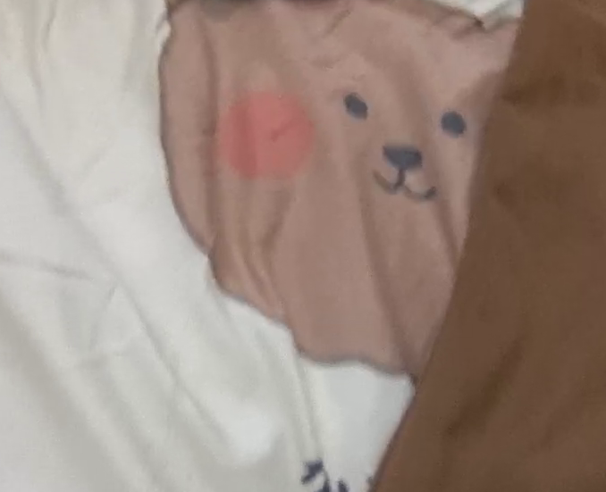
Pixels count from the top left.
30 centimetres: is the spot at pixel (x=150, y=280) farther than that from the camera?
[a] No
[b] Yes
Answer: [a] No
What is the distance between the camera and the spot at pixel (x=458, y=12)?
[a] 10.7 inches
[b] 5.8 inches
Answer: [a] 10.7 inches
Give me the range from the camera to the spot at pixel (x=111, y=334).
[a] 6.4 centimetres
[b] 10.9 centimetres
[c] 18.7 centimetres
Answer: [c] 18.7 centimetres
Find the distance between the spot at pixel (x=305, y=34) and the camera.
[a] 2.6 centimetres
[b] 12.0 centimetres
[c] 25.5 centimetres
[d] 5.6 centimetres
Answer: [c] 25.5 centimetres
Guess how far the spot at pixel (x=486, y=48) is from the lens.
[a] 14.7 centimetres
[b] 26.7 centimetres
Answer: [b] 26.7 centimetres
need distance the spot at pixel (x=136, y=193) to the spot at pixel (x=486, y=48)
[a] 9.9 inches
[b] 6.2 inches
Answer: [b] 6.2 inches
